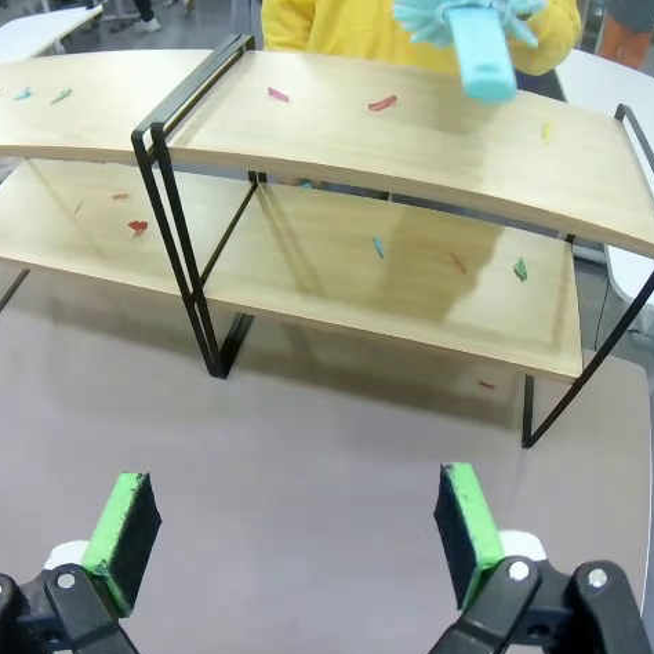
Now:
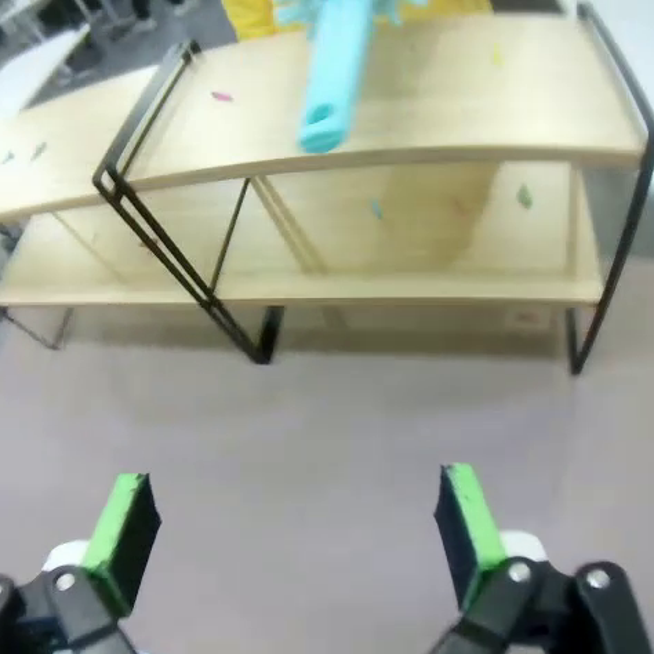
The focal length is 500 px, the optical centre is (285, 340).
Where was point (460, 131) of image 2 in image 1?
[513, 189]
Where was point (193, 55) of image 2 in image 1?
[246, 52]
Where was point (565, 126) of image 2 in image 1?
[602, 208]
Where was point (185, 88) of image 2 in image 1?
[236, 79]
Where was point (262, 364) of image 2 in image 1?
[219, 378]
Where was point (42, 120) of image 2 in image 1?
[67, 69]
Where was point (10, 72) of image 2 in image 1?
[11, 30]
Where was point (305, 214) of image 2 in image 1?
[307, 236]
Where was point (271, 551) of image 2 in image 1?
[199, 570]
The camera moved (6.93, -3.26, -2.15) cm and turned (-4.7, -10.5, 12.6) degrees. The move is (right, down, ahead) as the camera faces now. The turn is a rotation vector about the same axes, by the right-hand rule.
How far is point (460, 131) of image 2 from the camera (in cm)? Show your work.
Same point in image 1: (513, 189)
Lens distortion: too large to triangulate
Depth by eye ~ 29.4 cm
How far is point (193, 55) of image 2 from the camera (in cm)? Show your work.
Same point in image 1: (246, 52)
Lens distortion: too large to triangulate
Depth by eye ~ 45.5 cm
